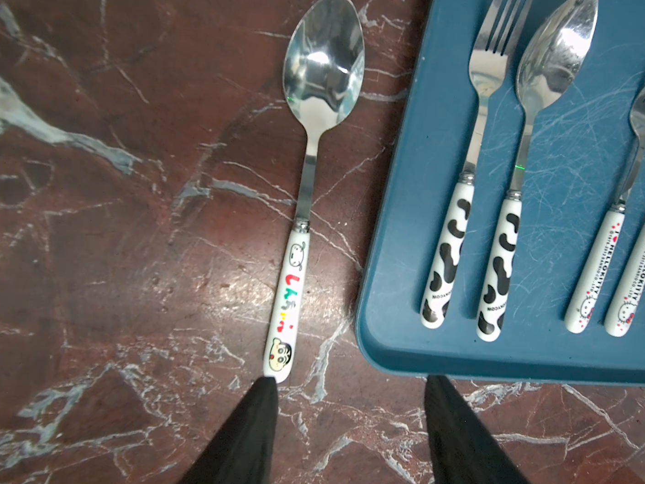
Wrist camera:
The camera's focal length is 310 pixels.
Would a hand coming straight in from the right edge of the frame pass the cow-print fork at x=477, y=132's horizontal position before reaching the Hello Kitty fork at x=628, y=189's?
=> no
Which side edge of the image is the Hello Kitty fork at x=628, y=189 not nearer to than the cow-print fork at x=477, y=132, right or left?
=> left
